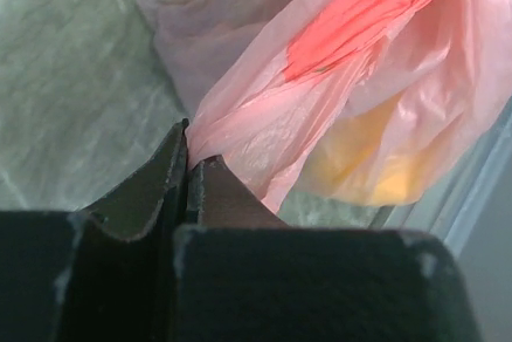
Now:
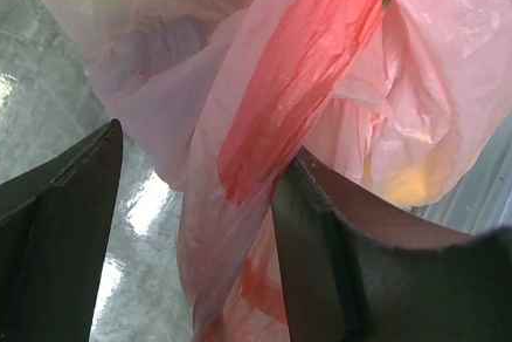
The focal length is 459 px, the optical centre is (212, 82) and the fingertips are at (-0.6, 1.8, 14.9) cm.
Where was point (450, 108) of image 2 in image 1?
[474, 78]
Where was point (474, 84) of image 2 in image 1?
[501, 55]
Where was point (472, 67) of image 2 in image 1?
[506, 36]
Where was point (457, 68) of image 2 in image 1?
[495, 31]
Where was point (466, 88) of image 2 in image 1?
[495, 57]
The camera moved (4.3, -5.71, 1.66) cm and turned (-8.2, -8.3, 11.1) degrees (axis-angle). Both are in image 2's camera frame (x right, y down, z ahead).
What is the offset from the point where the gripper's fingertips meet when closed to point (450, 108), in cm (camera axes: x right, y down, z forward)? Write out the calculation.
Same point in image 1: (474, 78)
Lens distortion: small
With the camera's turn undone = (474, 78) rotated by (8.2, 8.3, -11.1) degrees = (564, -56)
Parallax in y = -56 - 108 = -164 px
Pixels from centre = -56 - 82 = -138 px
Depth = (focal length * move down - pixels from centre * move ahead) / parallax = (459 * (-5.71) - (-138) * 1.66) / (-164) = (-2620.89 - (-229.08)) / (-164) = -2391.81 / (-164) = 14.6 cm
Right of the camera = (x - centre x) * depth / focal length = (450 - 212) * 14.6 / 459 = 7.6 cm
Down from the camera = (y - centre y) * depth / focal length = (108 - 82) * 14.6 / 459 = 0.8 cm
Offset = (right, down, depth) - fingertips = (7.6, 0.8, 14.6) - (-0.6, 1.8, 14.9) = (8.2, -1.0, -0.3) cm
Between the fingers? no
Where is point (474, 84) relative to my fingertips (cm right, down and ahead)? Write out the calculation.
Same point in image 1: (501, 55)
Lens distortion: small
With the camera's turn undone = (501, 55) rotated by (8.2, 8.3, -11.1) degrees = (595, -89)
Parallax in y = -89 - 84 = -173 px
Pixels from centre = -89 - 82 = -171 px
Depth = (focal length * move down - pixels from centre * move ahead) / parallax = (459 * (-5.71) - (-171) * 1.66) / (-173) = (-2620.89 - (-283.86)) / (-173) = -2337.03 / (-173) = 13.5 cm
Right of the camera = (x - centre x) * depth / focal length = (474 - 212) * 13.5 / 459 = 7.7 cm
Down from the camera = (y - centre y) * depth / focal length = (84 - 82) * 13.5 / 459 = 0.1 cm
Offset = (right, down, depth) - fingertips = (7.7, 0.1, 13.5) - (-0.6, 1.8, 14.9) = (8.3, -1.7, -1.4) cm
Between the fingers? no
